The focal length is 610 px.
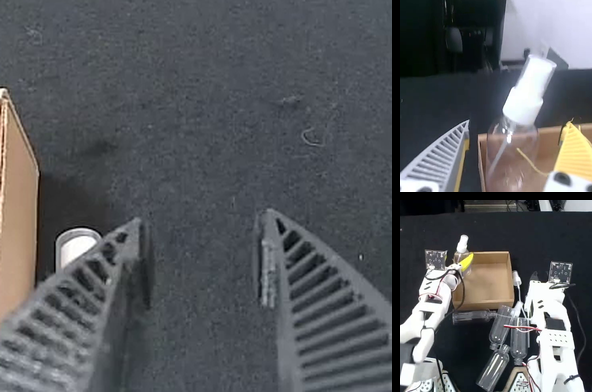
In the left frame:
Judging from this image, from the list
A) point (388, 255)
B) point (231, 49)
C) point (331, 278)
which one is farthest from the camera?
point (231, 49)

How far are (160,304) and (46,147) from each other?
0.094 metres

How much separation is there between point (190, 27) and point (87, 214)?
120mm

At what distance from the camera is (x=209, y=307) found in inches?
9.08

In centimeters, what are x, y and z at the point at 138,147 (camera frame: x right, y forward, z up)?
(-2.5, 27.4, 2.2)

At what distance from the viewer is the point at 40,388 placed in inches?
3.63

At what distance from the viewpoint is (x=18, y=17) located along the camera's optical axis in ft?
1.072

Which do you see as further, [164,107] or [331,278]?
[164,107]

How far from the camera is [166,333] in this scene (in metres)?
0.226

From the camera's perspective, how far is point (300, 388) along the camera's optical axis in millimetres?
93

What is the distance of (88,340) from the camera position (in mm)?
102

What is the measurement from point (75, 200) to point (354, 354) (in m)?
0.180

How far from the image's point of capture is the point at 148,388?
21.6 centimetres

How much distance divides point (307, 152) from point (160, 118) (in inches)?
2.71

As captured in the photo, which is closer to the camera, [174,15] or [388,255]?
[388,255]

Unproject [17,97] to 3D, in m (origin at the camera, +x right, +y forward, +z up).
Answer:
(-0.086, 0.294, 0.048)

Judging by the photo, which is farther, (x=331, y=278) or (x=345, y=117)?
(x=345, y=117)

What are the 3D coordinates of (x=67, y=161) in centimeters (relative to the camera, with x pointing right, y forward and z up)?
(-5.7, 27.1, 1.5)

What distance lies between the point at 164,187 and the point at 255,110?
58 mm

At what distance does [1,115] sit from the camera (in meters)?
0.226

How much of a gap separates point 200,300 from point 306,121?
98 mm

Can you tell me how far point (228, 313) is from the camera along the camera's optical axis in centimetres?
22.9

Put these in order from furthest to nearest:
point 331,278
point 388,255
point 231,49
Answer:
1. point 231,49
2. point 388,255
3. point 331,278
